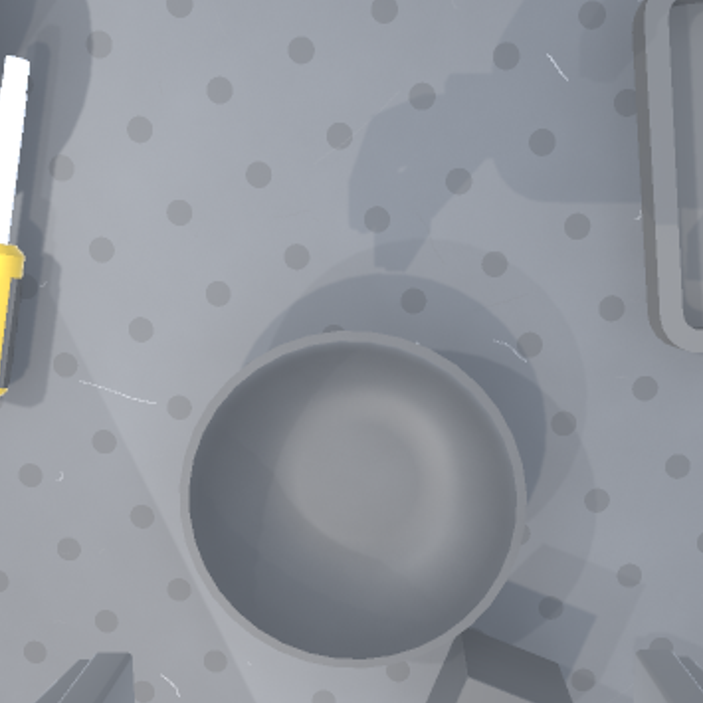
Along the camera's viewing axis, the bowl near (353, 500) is 11 in out.
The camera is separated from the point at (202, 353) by 11 in.
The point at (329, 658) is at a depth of 10 in.
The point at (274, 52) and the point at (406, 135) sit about 2 in from each other.
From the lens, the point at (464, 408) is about 10 in away.
